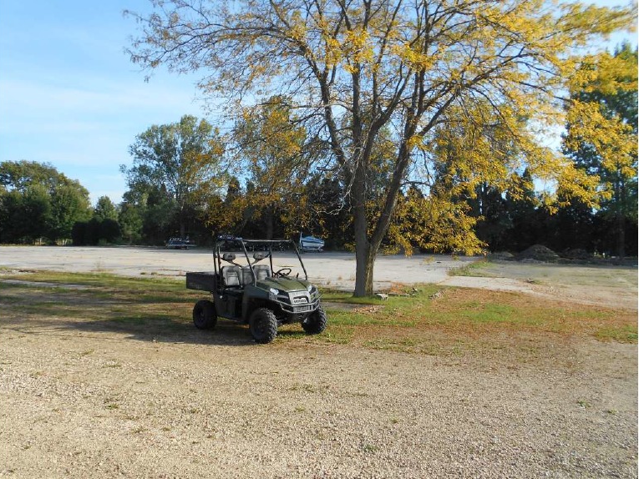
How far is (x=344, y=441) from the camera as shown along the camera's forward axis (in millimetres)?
4485

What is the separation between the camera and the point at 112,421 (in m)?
4.87

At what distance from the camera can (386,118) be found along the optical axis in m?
13.8

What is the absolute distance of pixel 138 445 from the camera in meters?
4.32

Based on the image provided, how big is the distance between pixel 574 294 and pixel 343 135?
1122 centimetres

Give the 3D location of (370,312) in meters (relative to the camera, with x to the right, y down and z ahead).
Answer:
(1.28, 1.84, 13.37)

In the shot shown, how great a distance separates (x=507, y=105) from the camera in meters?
12.3

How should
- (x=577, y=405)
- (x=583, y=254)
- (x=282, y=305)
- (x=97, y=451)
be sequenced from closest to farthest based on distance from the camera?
1. (x=97, y=451)
2. (x=577, y=405)
3. (x=282, y=305)
4. (x=583, y=254)

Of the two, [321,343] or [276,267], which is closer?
[321,343]

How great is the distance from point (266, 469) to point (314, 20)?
12498 mm

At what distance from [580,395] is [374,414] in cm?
255

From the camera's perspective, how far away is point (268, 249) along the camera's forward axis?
402 inches

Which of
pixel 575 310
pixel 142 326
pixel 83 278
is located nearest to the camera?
pixel 142 326

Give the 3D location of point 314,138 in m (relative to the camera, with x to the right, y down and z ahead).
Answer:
(-0.13, -2.61, 13.71)

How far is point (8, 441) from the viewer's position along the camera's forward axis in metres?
4.33

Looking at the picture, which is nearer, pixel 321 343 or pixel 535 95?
pixel 321 343

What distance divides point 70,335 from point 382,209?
9147 mm

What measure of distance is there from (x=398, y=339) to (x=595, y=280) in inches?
792

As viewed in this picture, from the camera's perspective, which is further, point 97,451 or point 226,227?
point 226,227

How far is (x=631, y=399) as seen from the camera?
5909mm

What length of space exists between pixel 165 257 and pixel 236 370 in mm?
33112

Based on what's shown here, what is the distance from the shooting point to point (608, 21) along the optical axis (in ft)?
35.0

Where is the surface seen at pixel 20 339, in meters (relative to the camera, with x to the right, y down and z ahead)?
(-5.05, 1.69, 8.99)
